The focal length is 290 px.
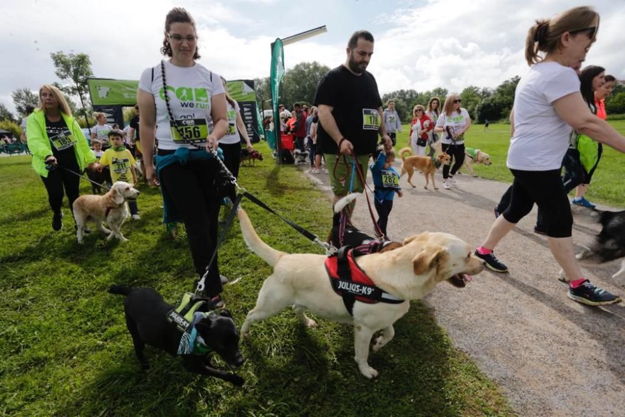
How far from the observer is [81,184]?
893 cm

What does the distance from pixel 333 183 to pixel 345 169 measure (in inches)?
8.6

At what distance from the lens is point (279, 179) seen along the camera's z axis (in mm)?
9234

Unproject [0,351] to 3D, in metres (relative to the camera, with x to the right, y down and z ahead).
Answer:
(-2.67, 1.23, 2.48)

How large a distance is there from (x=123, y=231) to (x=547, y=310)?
20.0 feet

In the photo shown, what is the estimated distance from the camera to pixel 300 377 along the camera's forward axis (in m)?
2.20

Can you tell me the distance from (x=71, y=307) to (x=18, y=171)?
15.5 metres

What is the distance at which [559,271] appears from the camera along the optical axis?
3.39m

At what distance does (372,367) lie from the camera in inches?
88.4

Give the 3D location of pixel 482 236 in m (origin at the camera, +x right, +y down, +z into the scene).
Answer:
(2.74, 0.45, 4.66)

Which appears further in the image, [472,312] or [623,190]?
[623,190]

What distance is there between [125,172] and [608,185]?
1111cm

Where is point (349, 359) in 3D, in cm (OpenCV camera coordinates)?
(30, 123, 235)

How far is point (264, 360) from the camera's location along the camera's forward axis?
92.6 inches

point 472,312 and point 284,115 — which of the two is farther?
point 284,115

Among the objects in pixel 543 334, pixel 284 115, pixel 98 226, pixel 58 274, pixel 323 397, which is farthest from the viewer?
pixel 284 115

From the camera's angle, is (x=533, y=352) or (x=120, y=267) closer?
(x=533, y=352)

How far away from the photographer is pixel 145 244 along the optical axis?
176 inches

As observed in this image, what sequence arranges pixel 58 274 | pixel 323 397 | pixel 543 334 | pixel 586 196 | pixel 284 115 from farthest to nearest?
pixel 284 115 → pixel 586 196 → pixel 58 274 → pixel 543 334 → pixel 323 397

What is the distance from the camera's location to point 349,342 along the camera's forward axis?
8.28ft

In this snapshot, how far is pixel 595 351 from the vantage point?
2.33m

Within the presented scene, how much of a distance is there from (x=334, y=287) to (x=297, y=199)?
15.4 ft

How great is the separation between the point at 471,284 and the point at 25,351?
433 centimetres
